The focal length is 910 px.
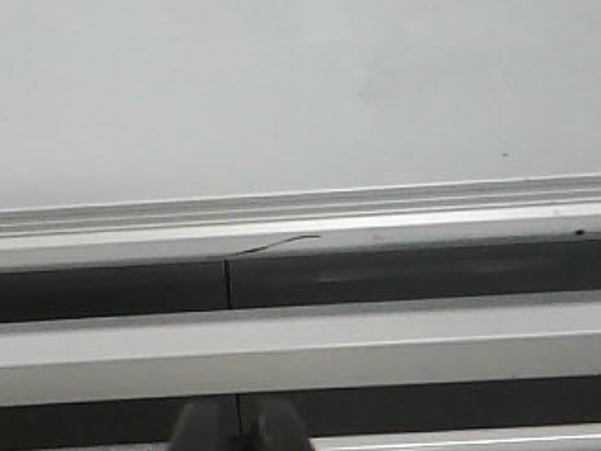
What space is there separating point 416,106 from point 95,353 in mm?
125

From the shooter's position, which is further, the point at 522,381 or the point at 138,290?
the point at 522,381

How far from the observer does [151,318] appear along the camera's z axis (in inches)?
11.32

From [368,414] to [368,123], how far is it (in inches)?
4.71

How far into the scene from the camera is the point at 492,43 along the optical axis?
231 millimetres

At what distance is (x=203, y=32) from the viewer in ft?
0.732

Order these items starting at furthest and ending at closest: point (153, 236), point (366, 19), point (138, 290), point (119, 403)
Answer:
1. point (119, 403)
2. point (138, 290)
3. point (153, 236)
4. point (366, 19)

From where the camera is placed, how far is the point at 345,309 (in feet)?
0.951

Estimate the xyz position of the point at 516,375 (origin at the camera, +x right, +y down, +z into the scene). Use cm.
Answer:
(6.8, 4.8, 29.9)

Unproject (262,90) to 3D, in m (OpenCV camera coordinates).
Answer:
(-0.010, -0.035, 0.234)

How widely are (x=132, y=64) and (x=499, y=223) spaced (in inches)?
4.38

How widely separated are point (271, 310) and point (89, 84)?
0.098 metres

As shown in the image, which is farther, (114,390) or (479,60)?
(114,390)

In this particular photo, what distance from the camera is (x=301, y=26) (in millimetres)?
224

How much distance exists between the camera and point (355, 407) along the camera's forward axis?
0.315m

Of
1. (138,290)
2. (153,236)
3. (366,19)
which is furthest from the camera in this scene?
(138,290)

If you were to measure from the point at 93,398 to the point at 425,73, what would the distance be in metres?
0.148

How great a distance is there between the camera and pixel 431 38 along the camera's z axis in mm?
228

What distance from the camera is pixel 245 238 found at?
258 mm

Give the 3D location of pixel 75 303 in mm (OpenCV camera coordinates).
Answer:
(-70, 24, 280)

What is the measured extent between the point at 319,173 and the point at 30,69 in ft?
0.267

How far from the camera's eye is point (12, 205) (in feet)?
0.821

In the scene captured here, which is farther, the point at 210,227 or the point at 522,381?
the point at 522,381
